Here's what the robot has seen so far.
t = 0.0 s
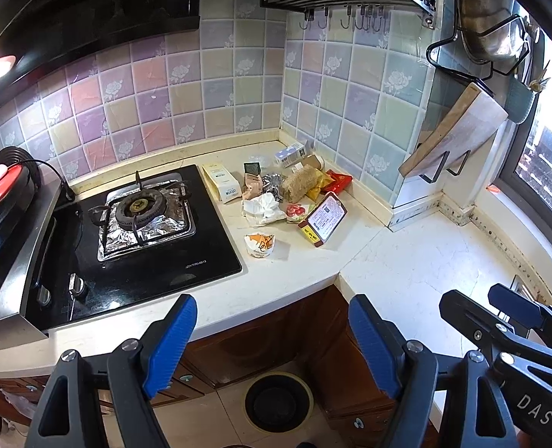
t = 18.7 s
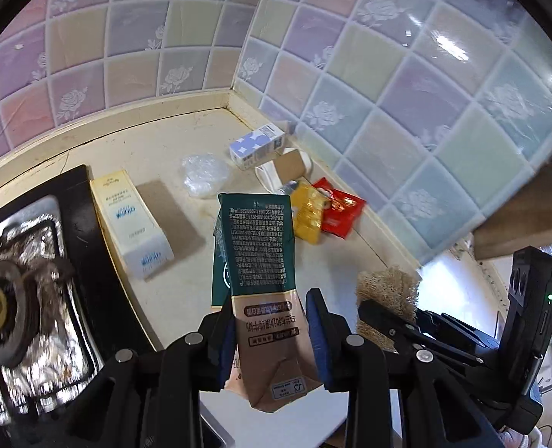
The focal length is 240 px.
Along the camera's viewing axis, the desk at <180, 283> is 23.4 cm out.
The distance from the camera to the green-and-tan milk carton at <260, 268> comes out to 10.4 cm.
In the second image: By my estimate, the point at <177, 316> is 21.2 cm from the camera.
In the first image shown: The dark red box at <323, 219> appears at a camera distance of 44.8 cm.
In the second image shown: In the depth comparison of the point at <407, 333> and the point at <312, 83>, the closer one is the point at <407, 333>.
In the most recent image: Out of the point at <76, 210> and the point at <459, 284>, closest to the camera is the point at <76, 210>.
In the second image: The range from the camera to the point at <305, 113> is 34.8 cm.
